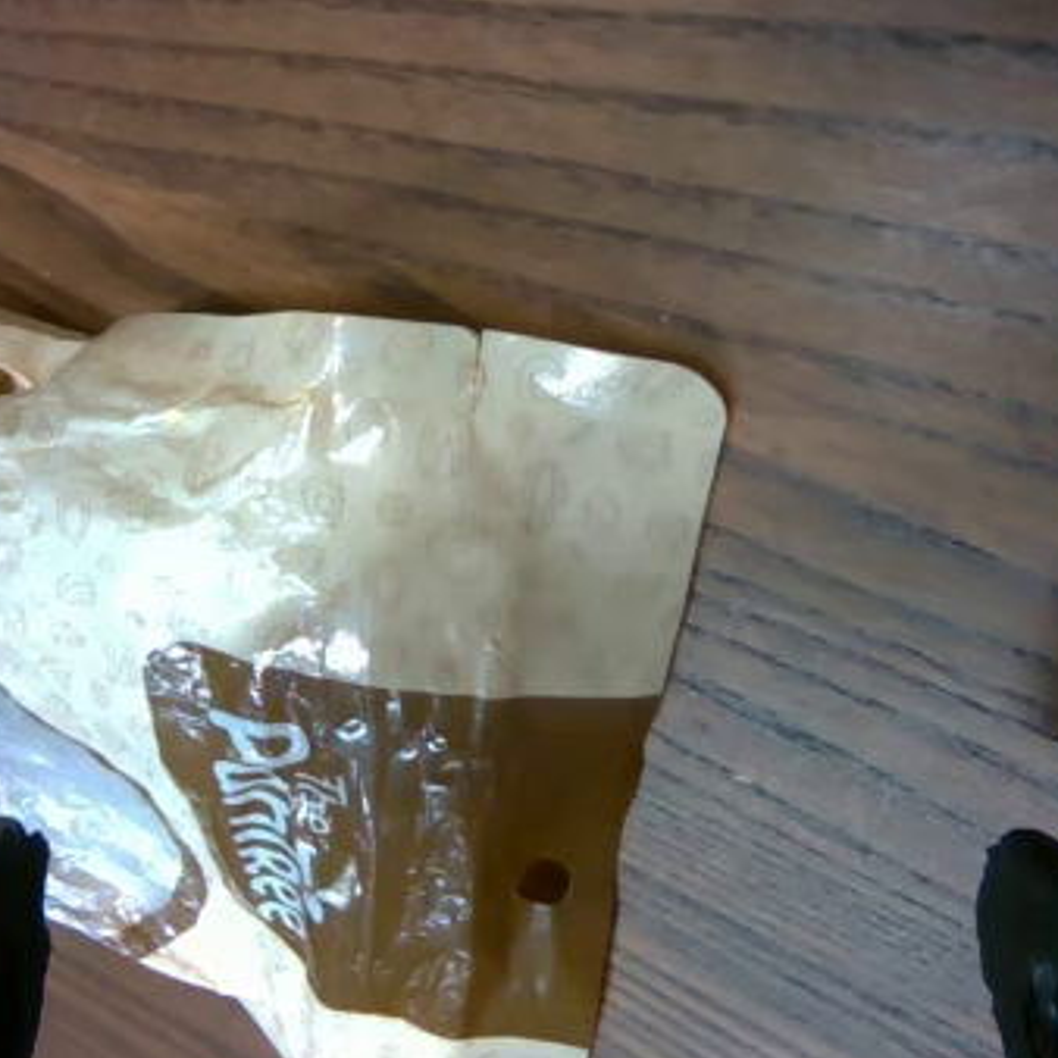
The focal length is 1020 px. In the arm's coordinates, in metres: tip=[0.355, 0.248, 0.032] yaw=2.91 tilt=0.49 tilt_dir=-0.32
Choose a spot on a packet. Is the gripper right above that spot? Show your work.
Packet: at (198, 586)
Where the gripper would land: (688, 681)
Offset right in the picture: about -0.061 m
Offset up in the picture: about 0.008 m
Picture right, in the arm's axes = (cos(yaw), sin(yaw)) = (cos(2.91), sin(2.91)) = (-0.973, 0.230)
Picture up, in the arm's axes = (-sin(yaw), cos(yaw)) = (-0.230, -0.973)
Move = offset right * picture right + offset up * picture up = -0.061 * (-0.973, 0.230) + 0.008 * (-0.230, -0.973) = (0.058, -0.022) m
Target = tip + move = (0.355, 0.248) + (0.058, -0.022) = (0.413, 0.226) m
Distance to move = sqrt(0.058^2 + (-0.022)^2) = 0.062 m
Lined up (within 0.02 m)? 0.062 >= 0.02, so no
